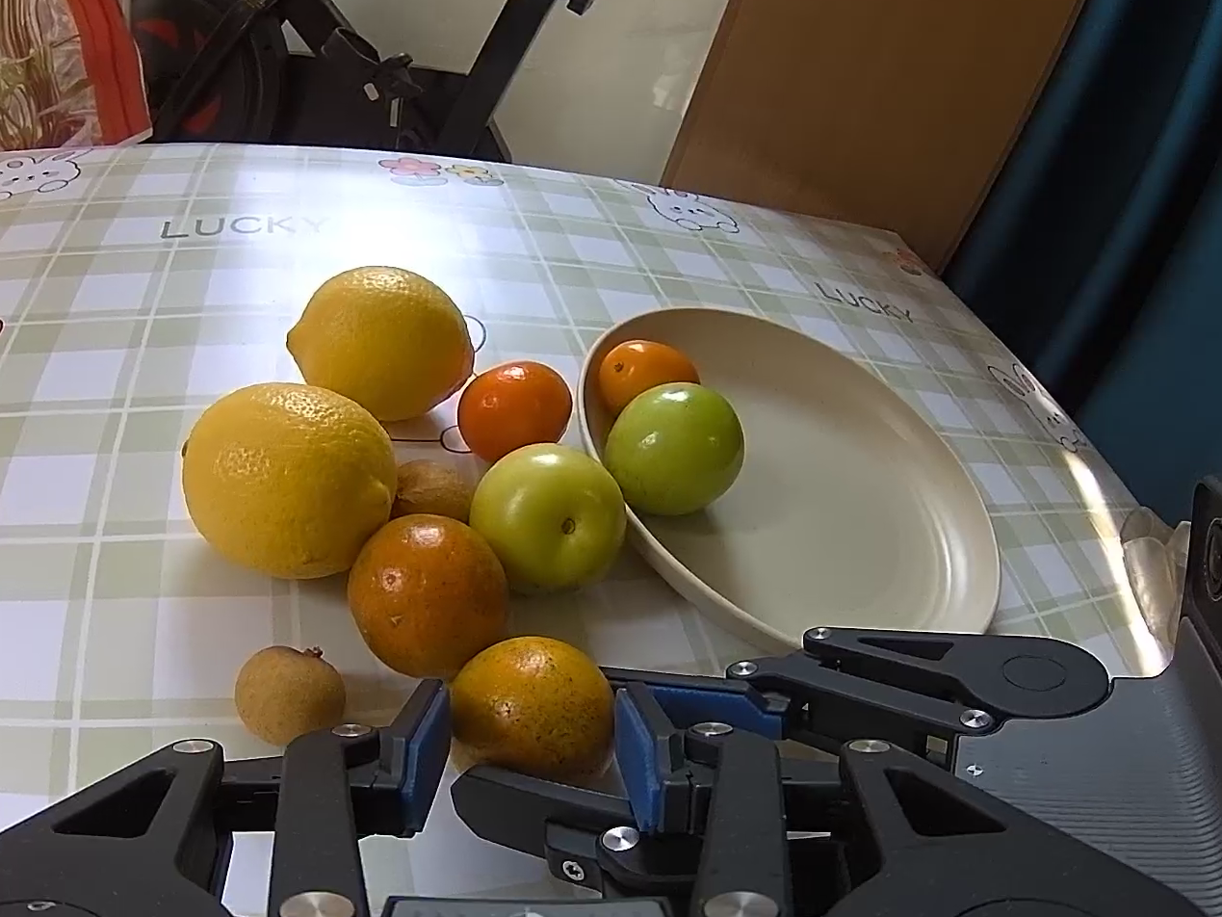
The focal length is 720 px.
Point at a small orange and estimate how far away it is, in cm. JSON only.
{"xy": [513, 406], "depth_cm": 24.6}
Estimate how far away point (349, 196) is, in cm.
38.6
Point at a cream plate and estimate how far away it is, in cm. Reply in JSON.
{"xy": [850, 518], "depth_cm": 29.1}
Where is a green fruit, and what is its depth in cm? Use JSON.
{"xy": [674, 454], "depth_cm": 23.6}
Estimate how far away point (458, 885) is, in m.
0.17
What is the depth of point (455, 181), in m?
0.43
